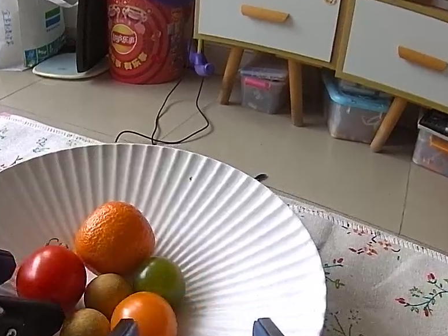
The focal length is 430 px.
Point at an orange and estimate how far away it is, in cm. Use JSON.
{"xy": [113, 240], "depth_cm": 20.5}
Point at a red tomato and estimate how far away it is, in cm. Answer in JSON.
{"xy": [52, 274], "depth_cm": 18.8}
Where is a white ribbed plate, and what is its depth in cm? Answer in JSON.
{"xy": [245, 254], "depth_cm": 22.1}
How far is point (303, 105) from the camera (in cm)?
109.0
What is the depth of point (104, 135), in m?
1.014
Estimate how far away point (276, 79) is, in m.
1.051
